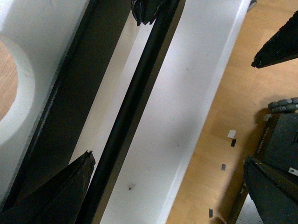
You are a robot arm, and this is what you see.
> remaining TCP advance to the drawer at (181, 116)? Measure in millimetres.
approximately 134 mm
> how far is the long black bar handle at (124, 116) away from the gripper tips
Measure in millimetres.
approximately 31 mm
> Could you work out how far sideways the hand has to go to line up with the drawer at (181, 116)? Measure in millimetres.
34 mm to the right
